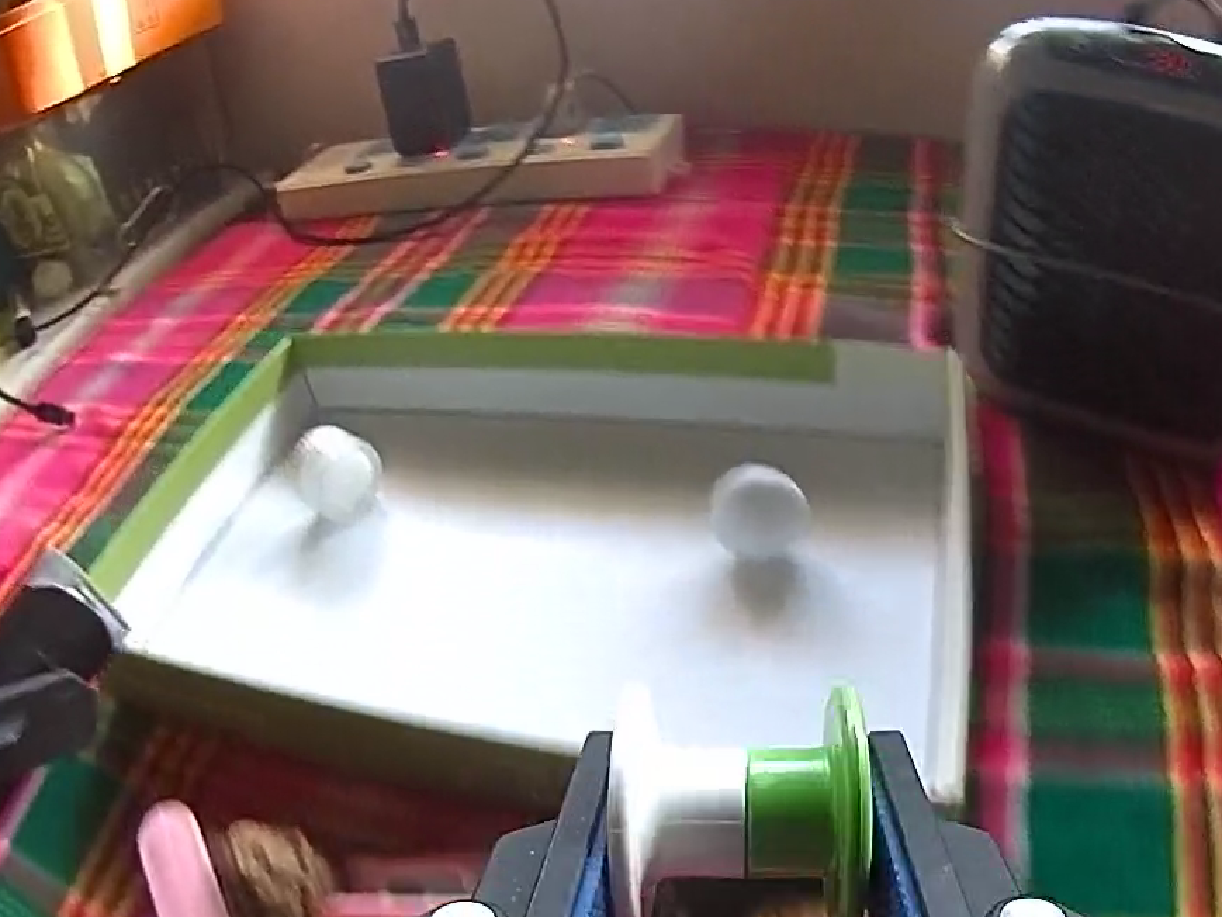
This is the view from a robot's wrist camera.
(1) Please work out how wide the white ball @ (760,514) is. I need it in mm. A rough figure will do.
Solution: 26 mm
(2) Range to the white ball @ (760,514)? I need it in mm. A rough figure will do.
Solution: 227 mm
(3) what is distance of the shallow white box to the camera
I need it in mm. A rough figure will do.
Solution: 245 mm
